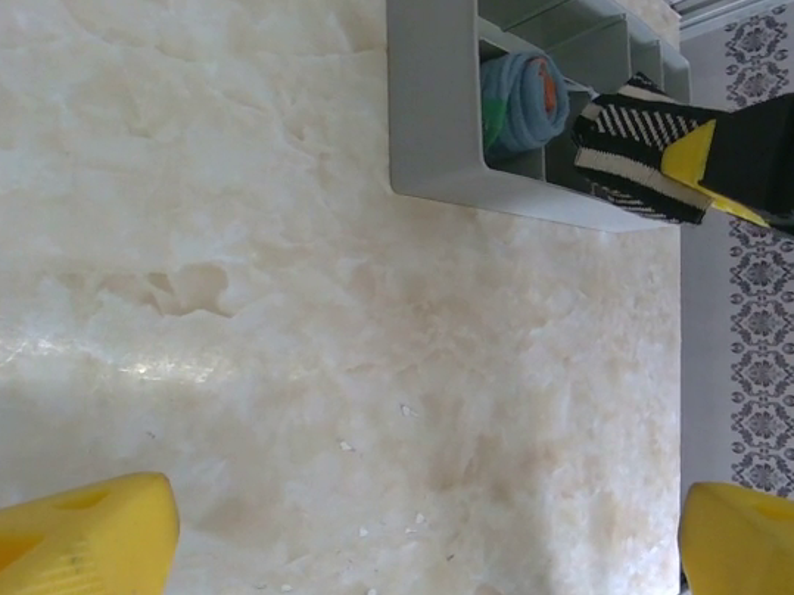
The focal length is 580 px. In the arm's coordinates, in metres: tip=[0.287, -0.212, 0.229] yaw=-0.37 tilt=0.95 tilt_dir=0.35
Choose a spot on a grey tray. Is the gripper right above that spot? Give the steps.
Grey tray: at (472, 0)
Spot straight below the gripper: (57, 415)
Offset right in the picture ≈ 0.163 m
Offset up in the picture ≈ 0.224 m
Picture right, in the arm's axes = (cos(yaw), sin(yaw)) = (cos(-0.37), sin(-0.37)) = (0.932, -0.362)
Picture up, in the arm's axes = (-sin(yaw), cos(yaw)) = (0.362, 0.932)
Move = offset right × picture right + offset up × picture up = 0.163 × (0.932, -0.362) + 0.224 × (0.362, 0.932) = (0.233, 0.150) m
Goal = tip + move = (0.287, -0.212) + (0.233, 0.150) = (0.520, -0.062) m
Distance to move = √(0.233² + 0.150²) = 0.277 m
Lined up (within 0.02 m)? 0.277 ≥ 0.02, so no
